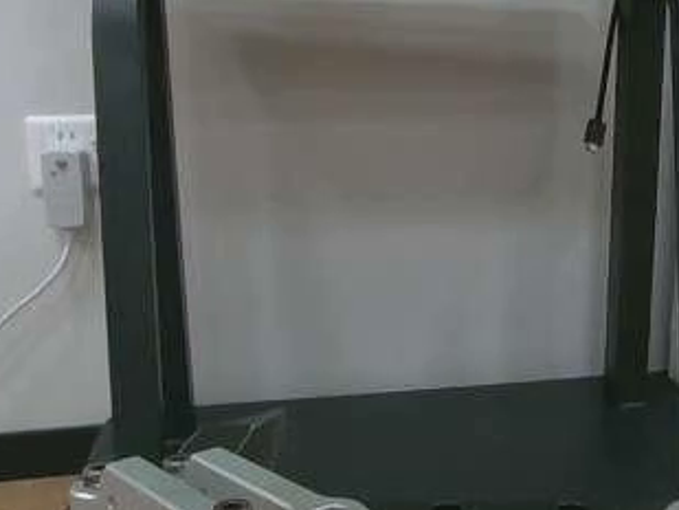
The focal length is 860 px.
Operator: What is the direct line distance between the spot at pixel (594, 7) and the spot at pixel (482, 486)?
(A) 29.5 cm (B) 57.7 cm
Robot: B
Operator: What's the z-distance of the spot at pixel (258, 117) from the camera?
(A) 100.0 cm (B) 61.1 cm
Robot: A
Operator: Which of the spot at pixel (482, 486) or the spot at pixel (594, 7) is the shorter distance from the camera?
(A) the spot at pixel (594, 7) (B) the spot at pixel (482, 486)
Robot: B
